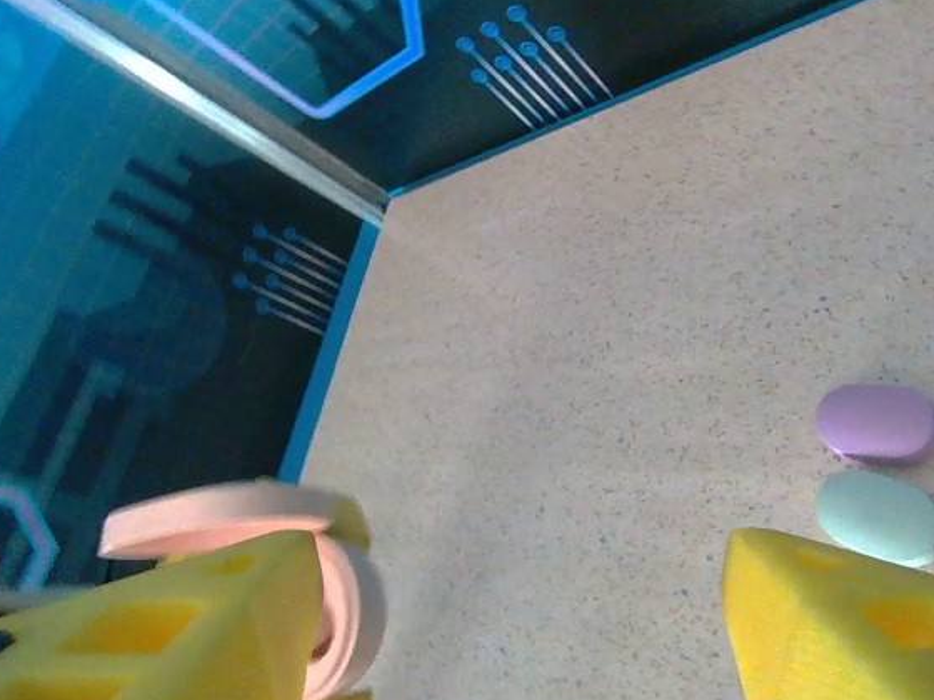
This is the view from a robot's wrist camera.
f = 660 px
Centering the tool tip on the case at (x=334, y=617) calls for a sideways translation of 4.4 centimeters to the left.
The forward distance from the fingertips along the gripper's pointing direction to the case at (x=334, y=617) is 4.1 centimeters.
